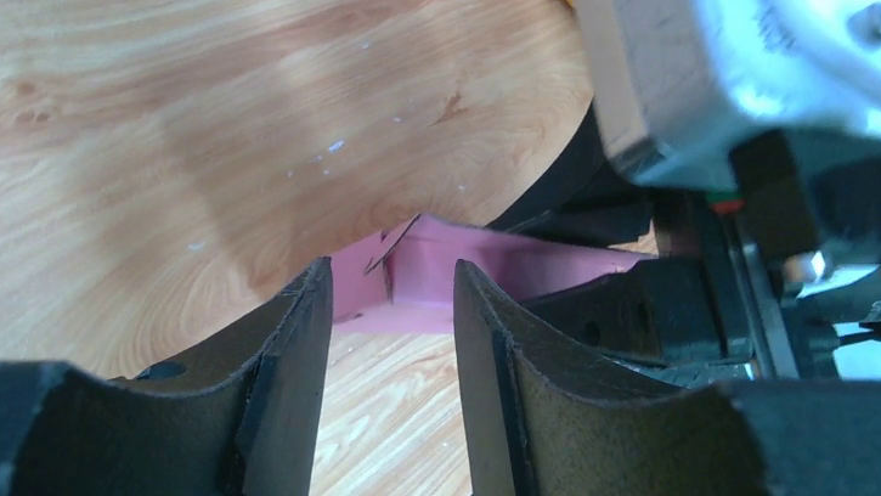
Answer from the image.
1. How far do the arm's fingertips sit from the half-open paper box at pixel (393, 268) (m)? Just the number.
0.025
